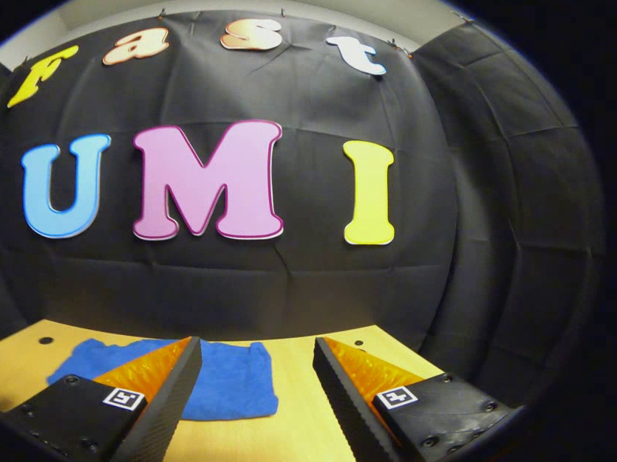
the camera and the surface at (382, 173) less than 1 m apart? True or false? True
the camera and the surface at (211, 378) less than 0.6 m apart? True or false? True
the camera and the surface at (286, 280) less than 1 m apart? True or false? True
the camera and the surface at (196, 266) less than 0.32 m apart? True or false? False
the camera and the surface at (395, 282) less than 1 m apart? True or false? True
